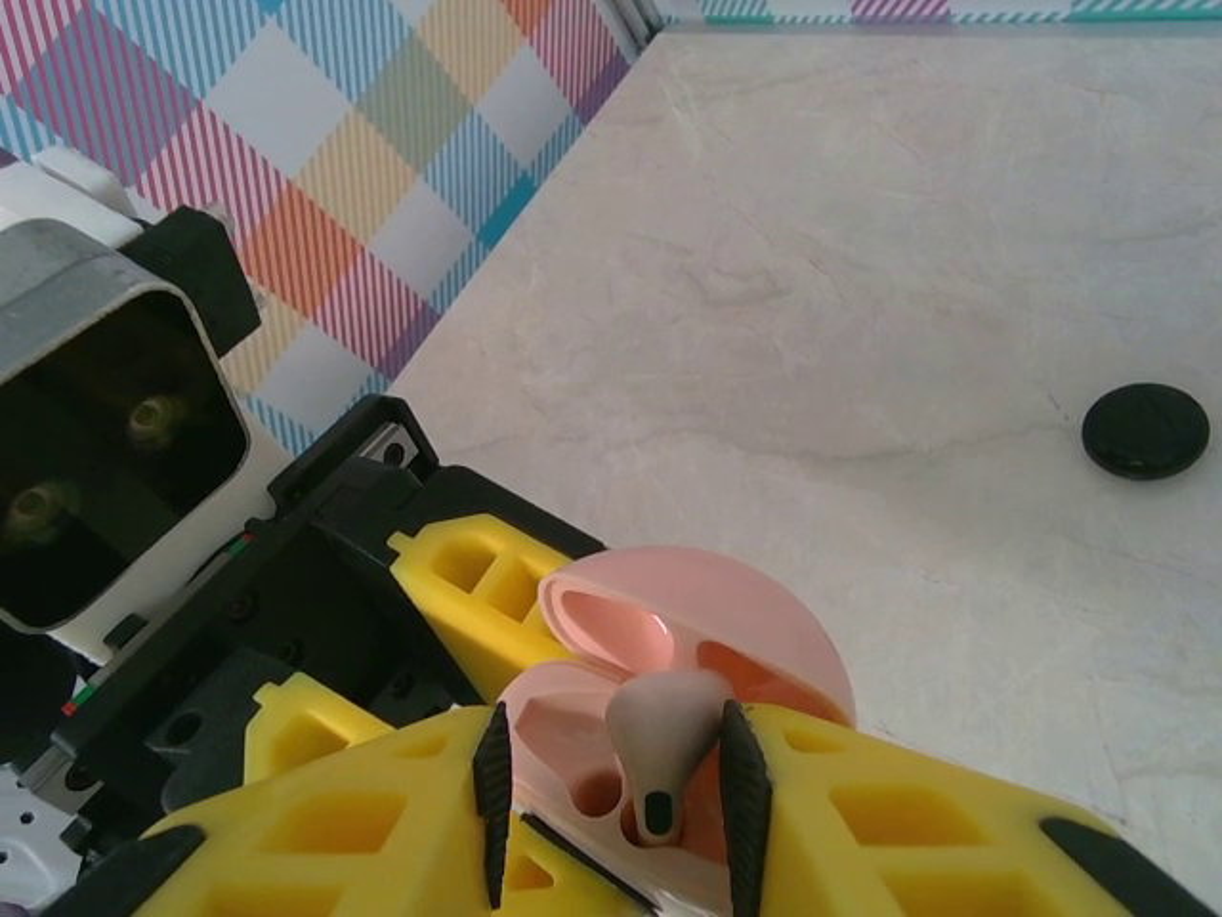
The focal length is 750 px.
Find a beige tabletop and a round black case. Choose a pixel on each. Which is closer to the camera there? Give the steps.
Beige tabletop: pixel (917, 251), depth ≈ 48.1 cm
Round black case: pixel (1146, 430), depth ≈ 35.0 cm
Compare the depths: 35.0 < 48.1
Closer: round black case
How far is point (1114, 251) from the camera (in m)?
0.415
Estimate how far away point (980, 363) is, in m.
0.425
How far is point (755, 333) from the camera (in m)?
0.519
